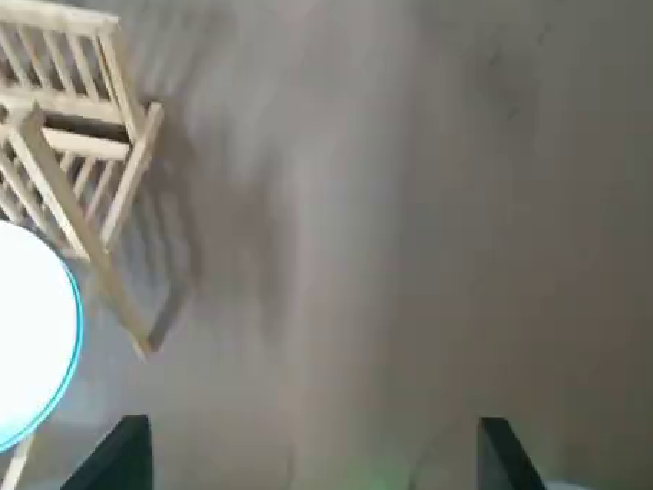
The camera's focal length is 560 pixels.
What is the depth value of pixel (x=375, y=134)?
About 58.6 centimeters.
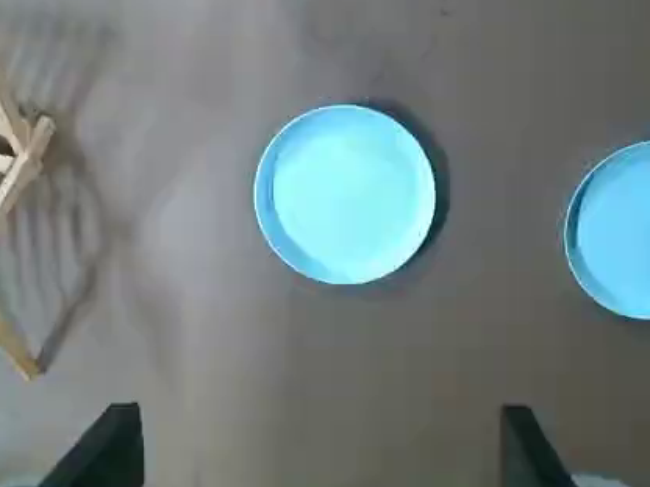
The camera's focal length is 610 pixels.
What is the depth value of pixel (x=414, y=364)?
About 66.7 centimeters.
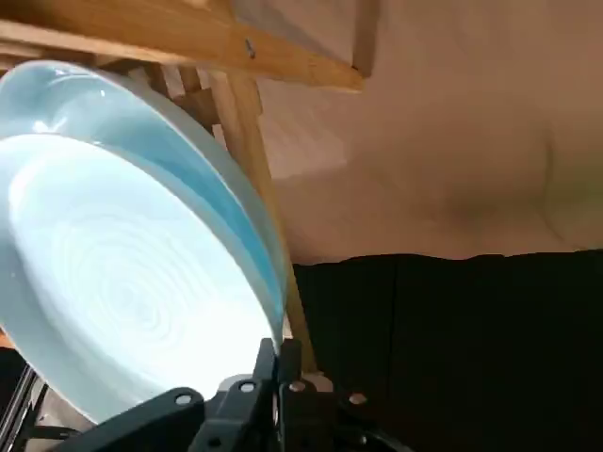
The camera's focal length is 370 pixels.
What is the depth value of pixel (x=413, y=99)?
About 34.1 centimeters.
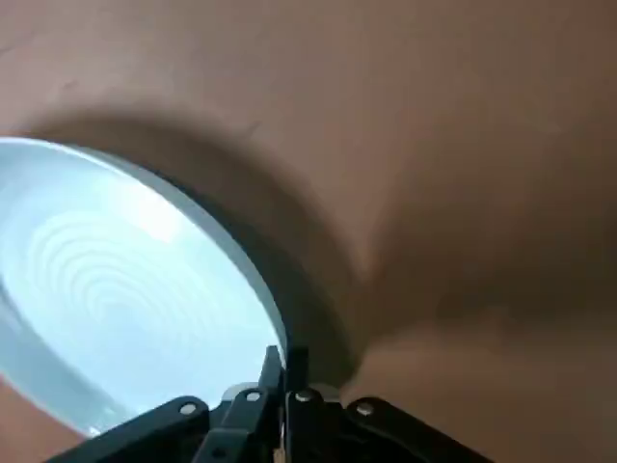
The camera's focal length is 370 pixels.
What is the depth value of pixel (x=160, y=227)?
About 14.3 centimeters.
